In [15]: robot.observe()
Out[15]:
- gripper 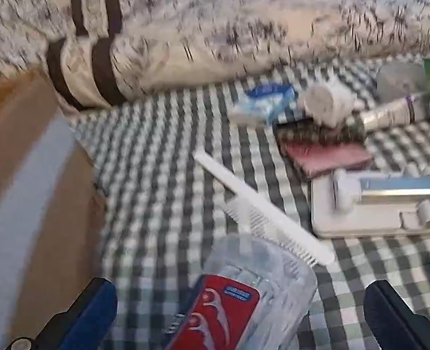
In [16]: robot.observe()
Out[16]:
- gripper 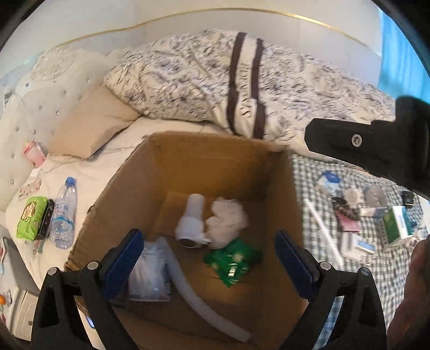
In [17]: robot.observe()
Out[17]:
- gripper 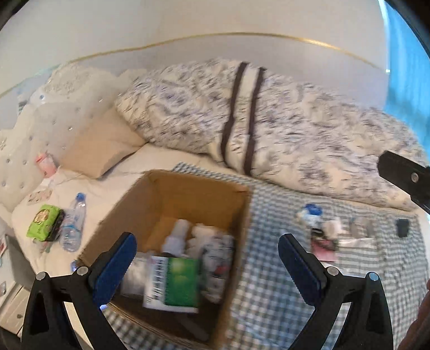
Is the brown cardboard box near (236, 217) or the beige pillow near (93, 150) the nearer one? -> the brown cardboard box
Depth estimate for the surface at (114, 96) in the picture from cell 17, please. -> 97.8 centimeters
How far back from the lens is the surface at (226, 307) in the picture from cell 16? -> 19.8 centimeters
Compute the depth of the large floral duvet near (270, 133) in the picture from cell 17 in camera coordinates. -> 63.5 centimeters
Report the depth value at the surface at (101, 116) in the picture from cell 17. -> 76.1 centimeters
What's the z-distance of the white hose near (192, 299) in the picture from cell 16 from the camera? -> 20.3 centimeters
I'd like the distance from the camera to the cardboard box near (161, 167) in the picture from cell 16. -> 29.2 centimeters
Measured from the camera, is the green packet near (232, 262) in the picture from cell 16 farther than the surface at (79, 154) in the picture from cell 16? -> no
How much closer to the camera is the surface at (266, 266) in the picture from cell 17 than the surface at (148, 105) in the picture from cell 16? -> 23.7 centimeters
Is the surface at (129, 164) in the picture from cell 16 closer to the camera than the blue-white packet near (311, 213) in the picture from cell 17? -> yes
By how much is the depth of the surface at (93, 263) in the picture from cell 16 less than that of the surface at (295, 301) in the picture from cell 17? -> 18.1 centimeters
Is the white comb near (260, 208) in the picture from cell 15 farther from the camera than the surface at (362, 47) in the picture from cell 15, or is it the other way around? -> the surface at (362, 47) in the picture from cell 15
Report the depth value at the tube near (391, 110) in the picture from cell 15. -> 27.1 centimeters
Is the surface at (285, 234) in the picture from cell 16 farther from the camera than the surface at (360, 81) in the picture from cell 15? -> no
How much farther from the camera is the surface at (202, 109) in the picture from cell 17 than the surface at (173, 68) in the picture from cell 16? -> 19.6 centimeters
